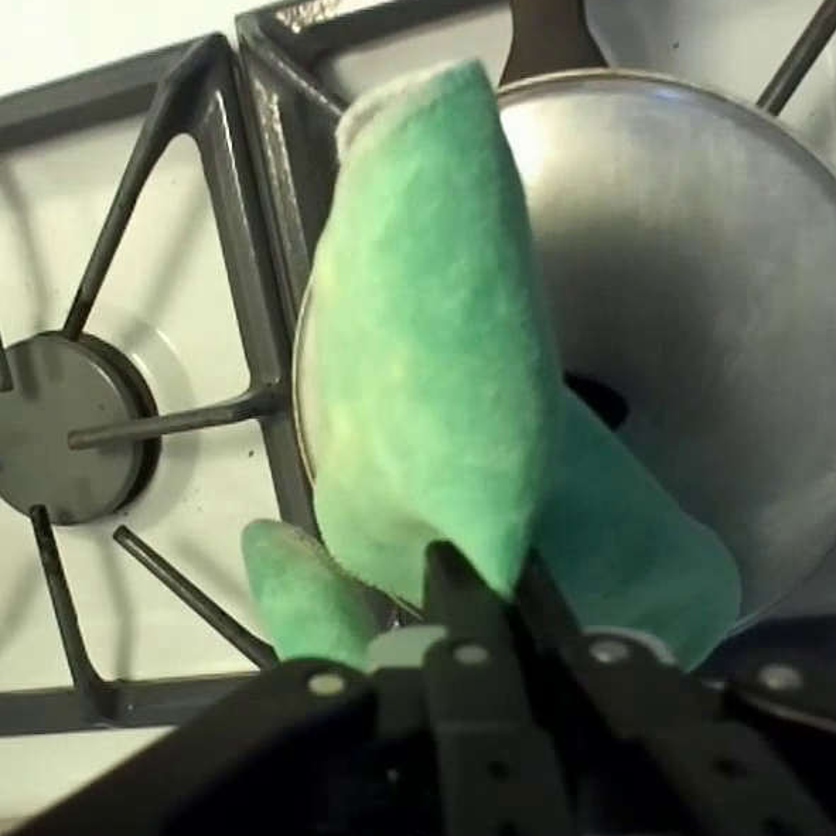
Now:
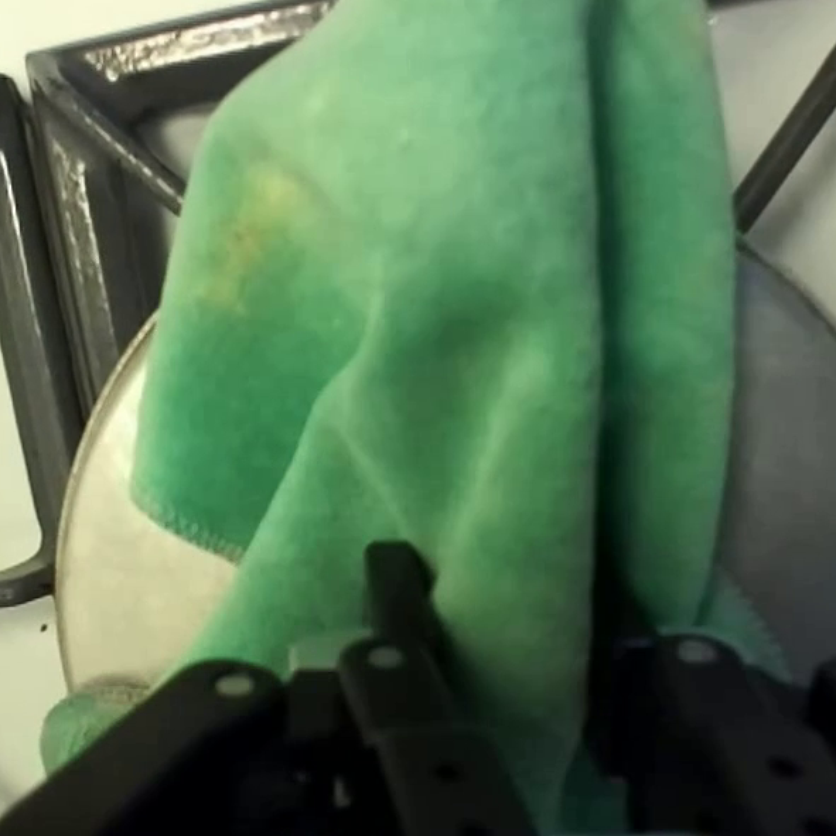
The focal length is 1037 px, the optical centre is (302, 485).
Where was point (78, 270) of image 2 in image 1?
[274, 176]
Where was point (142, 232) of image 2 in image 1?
[320, 145]
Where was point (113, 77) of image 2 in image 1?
[297, 29]
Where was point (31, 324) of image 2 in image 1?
[241, 218]
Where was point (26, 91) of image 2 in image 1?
[235, 44]
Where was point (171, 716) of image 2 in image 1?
on the gripper
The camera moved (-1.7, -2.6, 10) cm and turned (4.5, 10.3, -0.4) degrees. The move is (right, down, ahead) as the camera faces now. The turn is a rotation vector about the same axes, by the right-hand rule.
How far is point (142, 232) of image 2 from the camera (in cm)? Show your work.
Same point in image 1: (320, 145)
Lens distortion: small
Corrected for the turn = (320, 145) rotated by (-4.5, -10.3, 0.4) degrees = (136, 229)
Disparity in x = 136 − 142 = -6 px, too small to triangulate
Depth ≈ 27.6 cm
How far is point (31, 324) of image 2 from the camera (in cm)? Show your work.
Same point in image 1: (241, 218)
Lens distortion: small
Corrected for the turn = (241, 218) rotated by (-4.5, -10.3, 0.4) degrees = (54, 296)
Disparity in y = 296 − 324 = -28 px
Pixels from centre = 296 − 485 = -189 px
Depth = (focal length × move down − pixels from centre × move ahead) / disparity = (1037 × (-2.6) − (-189) × 10) / (-28) = (-2696.2 − (-1890)) / (-28) = -806.2 / (-28) = 28.8 cm
